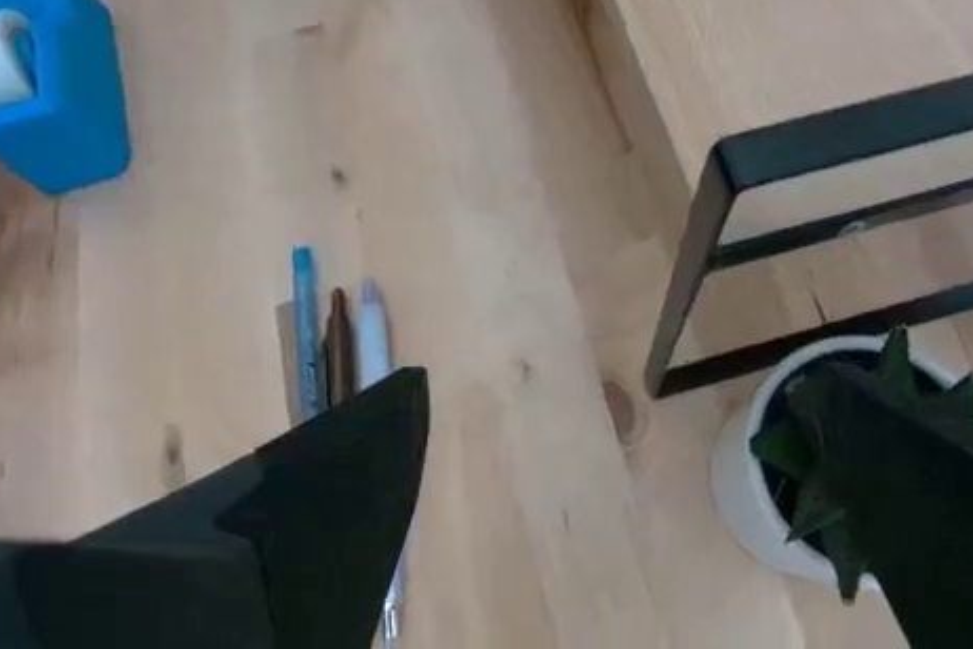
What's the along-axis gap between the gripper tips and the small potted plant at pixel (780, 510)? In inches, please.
Approximately 2.6 inches.
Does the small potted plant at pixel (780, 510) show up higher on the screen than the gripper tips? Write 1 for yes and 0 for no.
0.
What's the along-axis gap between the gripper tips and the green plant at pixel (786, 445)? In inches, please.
Approximately 2.9 inches.
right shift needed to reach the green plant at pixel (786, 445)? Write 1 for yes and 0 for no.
1
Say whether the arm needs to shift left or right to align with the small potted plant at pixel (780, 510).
Right.
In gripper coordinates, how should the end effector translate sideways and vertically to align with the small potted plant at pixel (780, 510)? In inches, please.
Right 2.1 inches and down 3.1 inches.
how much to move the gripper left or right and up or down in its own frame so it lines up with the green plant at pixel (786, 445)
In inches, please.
Right 2.2 inches and down 2.4 inches.
